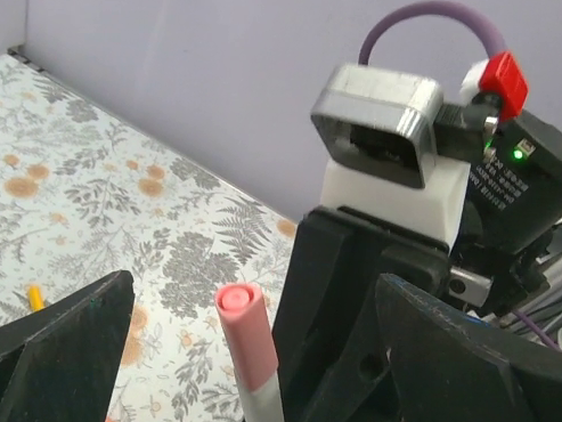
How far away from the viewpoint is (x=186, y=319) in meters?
0.547

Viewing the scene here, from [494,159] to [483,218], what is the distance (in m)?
0.029

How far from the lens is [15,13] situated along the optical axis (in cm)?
76.2

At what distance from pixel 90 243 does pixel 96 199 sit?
0.281 ft

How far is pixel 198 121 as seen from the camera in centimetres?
79.4

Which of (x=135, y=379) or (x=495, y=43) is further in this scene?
(x=135, y=379)

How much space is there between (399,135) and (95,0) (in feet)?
2.491

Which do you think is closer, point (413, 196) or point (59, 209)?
point (413, 196)

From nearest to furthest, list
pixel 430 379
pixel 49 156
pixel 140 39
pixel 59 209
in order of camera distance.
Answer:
pixel 430 379 < pixel 59 209 < pixel 49 156 < pixel 140 39

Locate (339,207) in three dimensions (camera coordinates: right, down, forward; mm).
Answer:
(25, -2, 196)

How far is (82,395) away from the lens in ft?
0.338

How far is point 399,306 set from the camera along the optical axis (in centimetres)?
12.5

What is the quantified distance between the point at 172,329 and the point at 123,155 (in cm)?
32.3

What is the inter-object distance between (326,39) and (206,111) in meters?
0.238

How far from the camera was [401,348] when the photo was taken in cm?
12.3

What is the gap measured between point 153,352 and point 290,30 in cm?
49.3

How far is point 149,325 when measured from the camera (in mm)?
519

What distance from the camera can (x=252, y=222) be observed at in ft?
2.435

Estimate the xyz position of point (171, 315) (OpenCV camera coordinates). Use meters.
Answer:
(-0.135, 0.129, 0.542)

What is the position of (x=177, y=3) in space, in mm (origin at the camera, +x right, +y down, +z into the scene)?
(-163, -324, 703)

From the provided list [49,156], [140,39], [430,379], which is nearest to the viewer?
[430,379]

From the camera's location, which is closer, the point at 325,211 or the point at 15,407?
the point at 15,407

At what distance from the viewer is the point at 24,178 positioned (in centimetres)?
59.0
